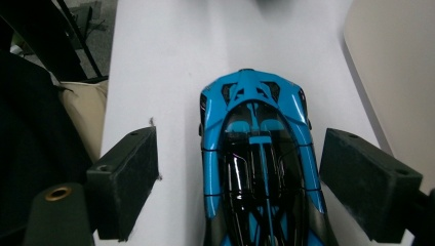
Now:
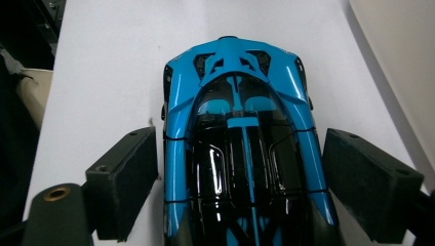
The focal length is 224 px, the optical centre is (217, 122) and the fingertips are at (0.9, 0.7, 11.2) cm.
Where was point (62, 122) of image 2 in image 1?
[117, 134]
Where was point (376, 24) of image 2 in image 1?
[365, 57]
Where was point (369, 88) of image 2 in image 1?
[358, 110]
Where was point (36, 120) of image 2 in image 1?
[77, 128]
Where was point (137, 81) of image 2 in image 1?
[174, 102]
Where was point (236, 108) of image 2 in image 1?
[254, 128]
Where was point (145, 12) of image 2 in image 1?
[177, 44]
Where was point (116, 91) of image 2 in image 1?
[157, 110]
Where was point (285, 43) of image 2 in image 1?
[291, 72]
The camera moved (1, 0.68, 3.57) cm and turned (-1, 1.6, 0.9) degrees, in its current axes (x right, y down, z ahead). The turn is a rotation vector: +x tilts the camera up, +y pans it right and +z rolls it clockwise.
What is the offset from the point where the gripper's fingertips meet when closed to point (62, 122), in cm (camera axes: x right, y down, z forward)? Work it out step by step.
Match in image 1: (117, 134)
Lens distortion: small
Without the rotation = (117, 134) rotated by (1, -1.6, -0.9) degrees = (110, 132)
Disparity in x = 110 - 62 = 48 px
Pixels from centre = 110 - 217 = -107 px
Depth = (focal length * move right - pixels from centre * move ahead) / disparity = (224 * 1 - (-107) * 3.57) / 48 = (224 - (-381.99)) / 48 = 605.99 / 48 = 12.6 cm
Right of the camera = (x - centre x) * depth / focal length = (62 - 217) * 12.6 / 224 = -8.7 cm
Down from the camera = (y - centre y) * depth / focal length = (122 - 122) * 12.6 / 224 = 0.0 cm
Offset = (right, down, depth) - fingertips = (-8.7, 0.0, 12.6) - (0.9, 0.7, 11.2) = (-9.6, -0.7, 1.4) cm
Is that point where the fingertips would close? no
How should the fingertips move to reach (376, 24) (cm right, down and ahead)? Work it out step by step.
Match in image 1: (365, 57)
Lens distortion: small
Without the rotation = (365, 57) rotated by (1, -1.6, -0.9) degrees = (356, 52)
Disparity in y = 52 - 24 = 28 px
Pixels from centre = 52 - 122 = -70 px
Depth = (focal length * move down - pixels from centre * move ahead) / disparity = (224 * 0.68 - (-70) * 3.57) / 28 = (152.32 - (-249.9)) / 28 = 402.22 / 28 = 14.4 cm
Right of the camera = (x - centre x) * depth / focal length = (376 - 217) * 14.4 / 224 = 10.2 cm
Down from the camera = (y - centre y) * depth / focal length = (24 - 122) * 14.4 / 224 = -6.3 cm
Offset = (right, down, depth) - fingertips = (10.2, -6.3, 14.4) - (0.9, 0.7, 11.2) = (9.3, -7.0, 3.2) cm
Is that point where the fingertips would close? no
